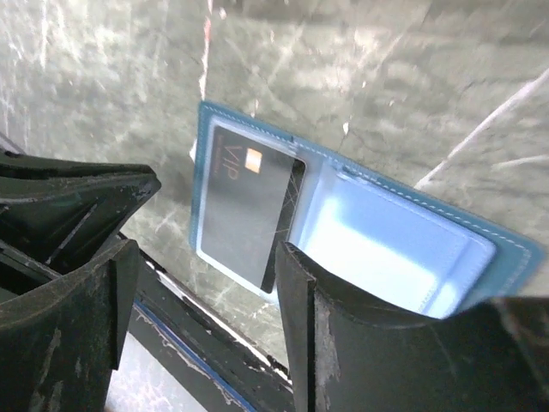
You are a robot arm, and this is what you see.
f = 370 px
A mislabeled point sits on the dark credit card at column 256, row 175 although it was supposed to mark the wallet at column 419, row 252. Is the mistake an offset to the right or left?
left

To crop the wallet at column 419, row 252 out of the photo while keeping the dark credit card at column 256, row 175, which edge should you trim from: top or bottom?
bottom

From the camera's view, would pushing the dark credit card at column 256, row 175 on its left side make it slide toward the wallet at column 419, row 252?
yes

